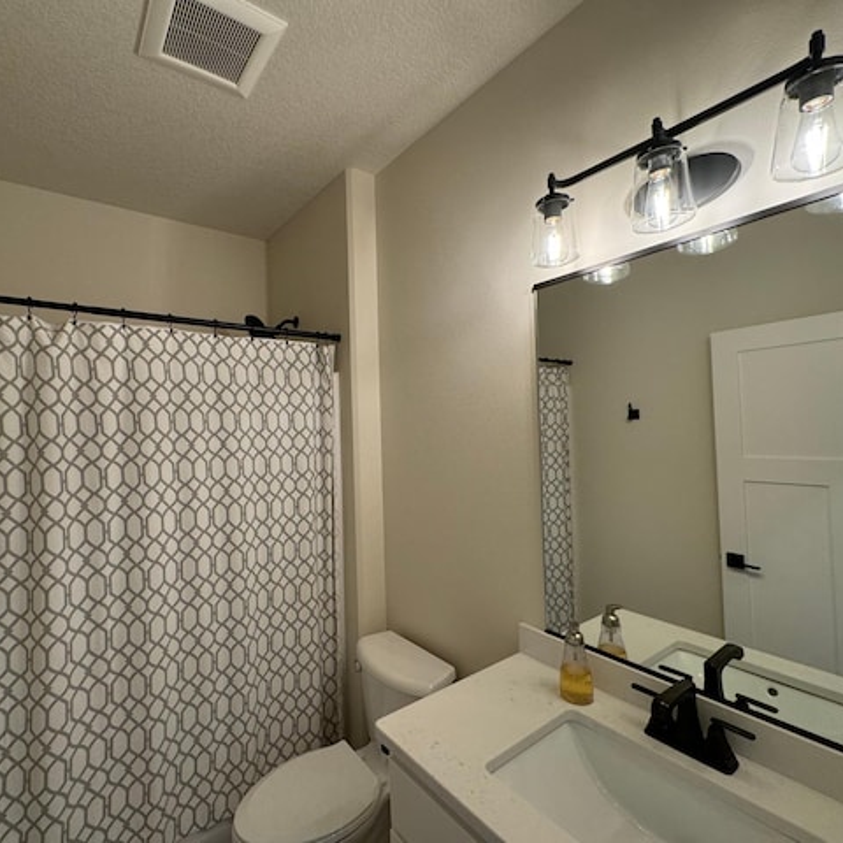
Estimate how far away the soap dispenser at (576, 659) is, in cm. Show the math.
Endpoints: (576, 622), (576, 705)
Real span: about 18.9 cm
Span in pixels = 705 - 622 = 83 px
Focal length: about 440 px
Depth = focal length * real span / span in pixels = 440 * 18.9 / 83 = 100.2 cm
